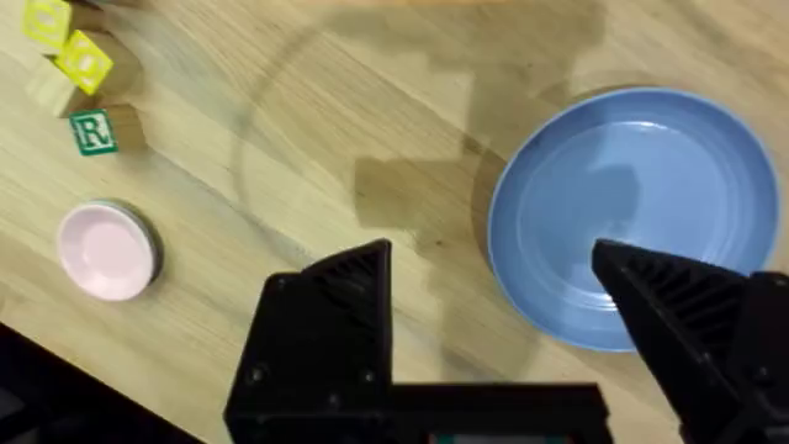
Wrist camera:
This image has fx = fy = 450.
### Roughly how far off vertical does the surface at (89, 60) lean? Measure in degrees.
86°

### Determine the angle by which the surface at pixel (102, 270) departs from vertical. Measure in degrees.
85°

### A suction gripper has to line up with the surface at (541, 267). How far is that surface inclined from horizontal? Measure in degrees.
4°

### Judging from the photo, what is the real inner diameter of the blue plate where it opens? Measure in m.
0.17 m

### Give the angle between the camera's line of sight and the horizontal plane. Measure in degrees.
73°

